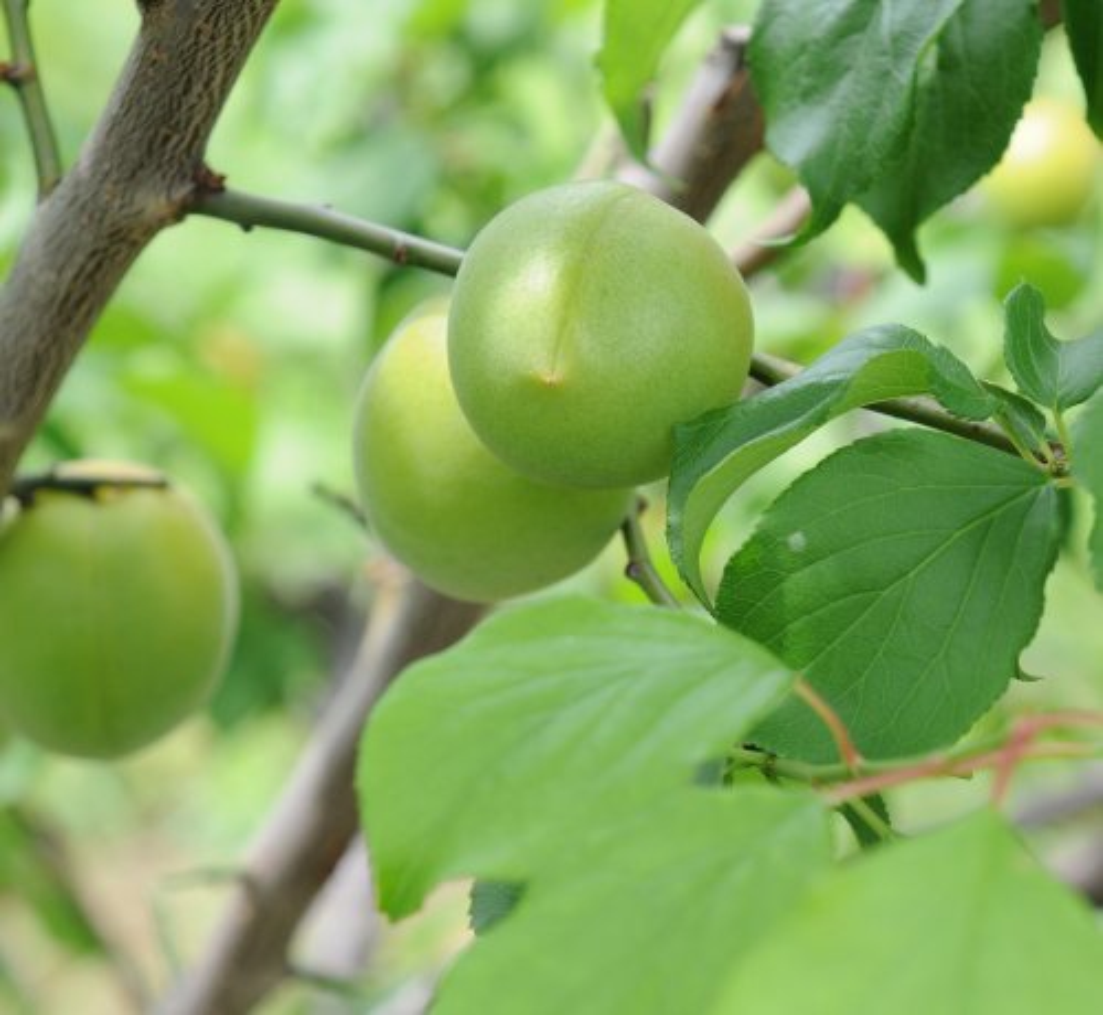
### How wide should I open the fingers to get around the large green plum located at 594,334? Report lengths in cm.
4.2 cm

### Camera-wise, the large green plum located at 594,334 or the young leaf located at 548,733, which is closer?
The young leaf

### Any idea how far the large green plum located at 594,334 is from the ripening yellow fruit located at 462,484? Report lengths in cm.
5.6 cm

